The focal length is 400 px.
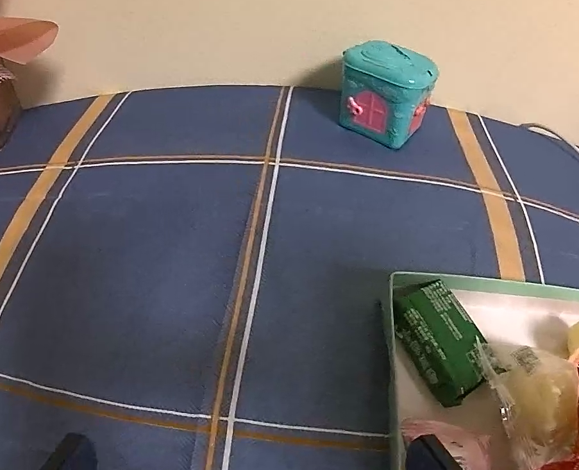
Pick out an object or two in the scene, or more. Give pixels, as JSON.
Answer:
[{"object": "snack box", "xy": [399, 376]}]

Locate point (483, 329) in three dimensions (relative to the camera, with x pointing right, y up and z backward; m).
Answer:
(0.140, -0.059, -0.252)

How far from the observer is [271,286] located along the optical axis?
0.27 m

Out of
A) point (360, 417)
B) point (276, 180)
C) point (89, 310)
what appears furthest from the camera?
point (276, 180)

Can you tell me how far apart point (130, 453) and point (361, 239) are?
0.22m

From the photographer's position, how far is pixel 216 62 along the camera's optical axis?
1.451ft

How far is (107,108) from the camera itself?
1.440 feet

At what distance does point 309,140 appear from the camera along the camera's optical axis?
0.38 meters

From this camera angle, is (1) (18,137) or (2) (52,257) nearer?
(2) (52,257)

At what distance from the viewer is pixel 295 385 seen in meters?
0.22

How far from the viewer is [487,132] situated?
0.43 meters

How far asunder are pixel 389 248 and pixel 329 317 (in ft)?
0.26

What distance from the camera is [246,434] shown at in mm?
202

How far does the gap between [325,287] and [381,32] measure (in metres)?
0.32

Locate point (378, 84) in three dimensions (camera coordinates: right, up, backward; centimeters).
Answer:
(8.3, 14.1, -34.1)

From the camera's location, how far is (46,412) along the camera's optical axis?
0.20 meters

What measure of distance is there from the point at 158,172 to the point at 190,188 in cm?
4.3

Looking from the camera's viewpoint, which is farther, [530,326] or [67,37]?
[67,37]
